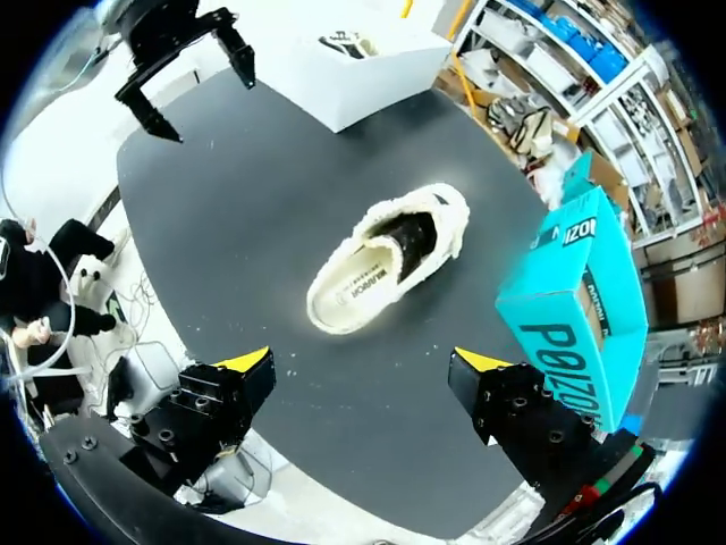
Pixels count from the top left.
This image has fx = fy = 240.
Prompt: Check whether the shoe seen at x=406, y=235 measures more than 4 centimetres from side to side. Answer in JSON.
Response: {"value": true}

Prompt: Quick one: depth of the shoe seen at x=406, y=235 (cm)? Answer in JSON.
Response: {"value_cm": 24.9}

